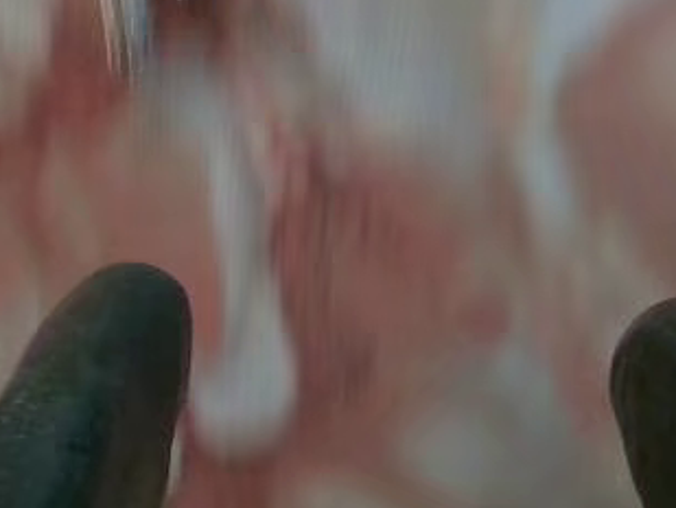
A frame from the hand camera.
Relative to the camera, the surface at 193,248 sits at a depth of 15.9 cm.
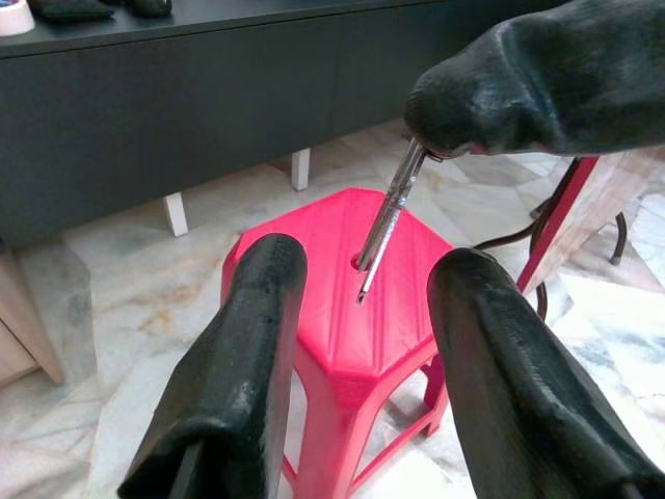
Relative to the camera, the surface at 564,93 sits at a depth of 8.1 cm.
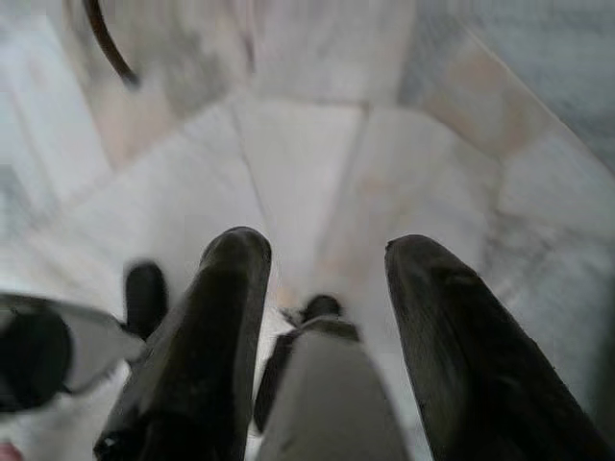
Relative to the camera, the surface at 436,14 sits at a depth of 63.0 cm.
